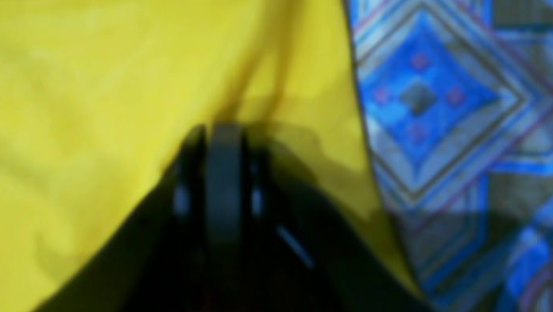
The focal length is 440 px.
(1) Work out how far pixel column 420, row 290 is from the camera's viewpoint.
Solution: Estimated at 11.3 centimetres.
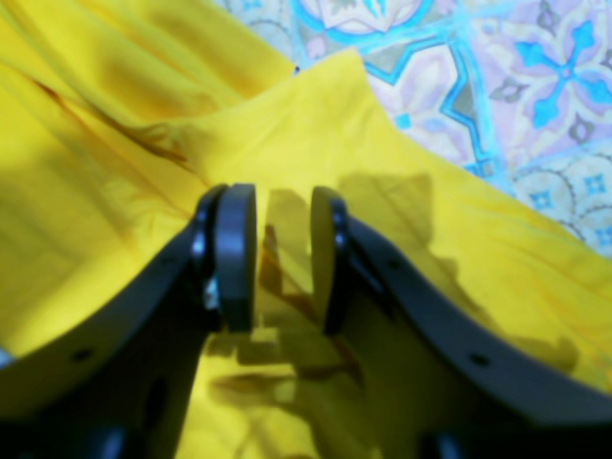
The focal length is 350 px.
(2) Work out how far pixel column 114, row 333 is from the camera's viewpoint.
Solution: Estimated at 5.9 centimetres.
